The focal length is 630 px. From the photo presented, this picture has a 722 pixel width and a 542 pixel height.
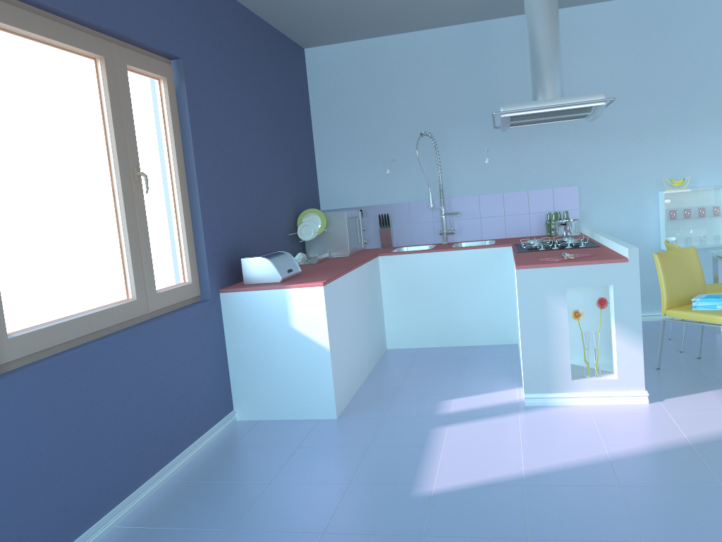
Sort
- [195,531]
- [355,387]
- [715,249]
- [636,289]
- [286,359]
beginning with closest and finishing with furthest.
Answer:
[195,531] → [636,289] → [286,359] → [355,387] → [715,249]

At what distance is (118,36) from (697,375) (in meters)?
3.49

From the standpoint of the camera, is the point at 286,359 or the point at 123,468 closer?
the point at 123,468

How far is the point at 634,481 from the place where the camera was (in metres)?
2.39

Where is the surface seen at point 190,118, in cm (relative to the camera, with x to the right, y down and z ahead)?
(-89, -80, 327)

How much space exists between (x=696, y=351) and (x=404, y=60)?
3.11 metres

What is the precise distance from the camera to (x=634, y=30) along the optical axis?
4772 millimetres

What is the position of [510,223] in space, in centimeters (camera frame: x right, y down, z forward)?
(123, -39, 514)

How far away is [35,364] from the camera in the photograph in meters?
2.13

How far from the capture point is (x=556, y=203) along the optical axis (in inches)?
198

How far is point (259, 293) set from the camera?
341 centimetres

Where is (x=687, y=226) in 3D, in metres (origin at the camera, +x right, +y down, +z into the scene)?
(2.47, -0.34, 4.72)

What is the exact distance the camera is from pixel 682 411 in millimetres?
3041

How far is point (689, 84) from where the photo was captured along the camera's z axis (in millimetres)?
4738

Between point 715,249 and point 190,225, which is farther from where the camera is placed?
point 715,249

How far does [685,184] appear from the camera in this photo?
483cm

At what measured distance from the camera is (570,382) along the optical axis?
3276mm

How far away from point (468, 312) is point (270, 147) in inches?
74.6

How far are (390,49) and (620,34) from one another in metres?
1.79

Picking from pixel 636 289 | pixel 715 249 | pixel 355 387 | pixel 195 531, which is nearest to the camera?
pixel 195 531

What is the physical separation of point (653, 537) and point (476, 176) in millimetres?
3555

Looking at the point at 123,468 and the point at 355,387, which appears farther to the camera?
the point at 355,387

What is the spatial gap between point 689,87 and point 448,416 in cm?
330
